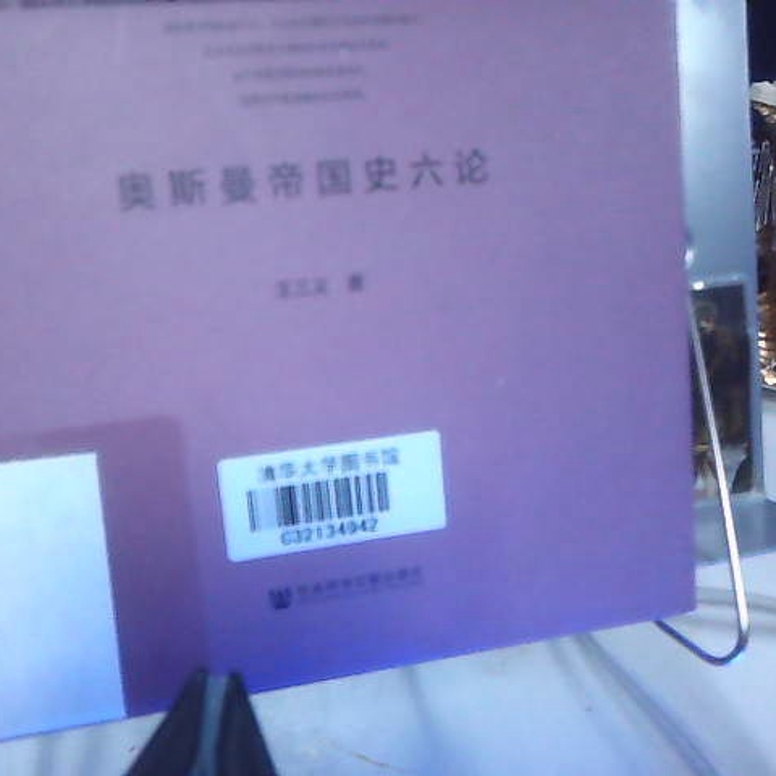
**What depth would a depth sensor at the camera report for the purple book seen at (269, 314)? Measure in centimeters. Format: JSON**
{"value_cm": 12.2}

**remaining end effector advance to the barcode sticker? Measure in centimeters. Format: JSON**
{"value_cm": 3.5}

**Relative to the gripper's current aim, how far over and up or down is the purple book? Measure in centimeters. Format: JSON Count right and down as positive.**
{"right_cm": 0.6, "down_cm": -3.1}

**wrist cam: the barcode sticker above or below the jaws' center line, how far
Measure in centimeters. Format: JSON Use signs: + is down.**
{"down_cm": -0.3}

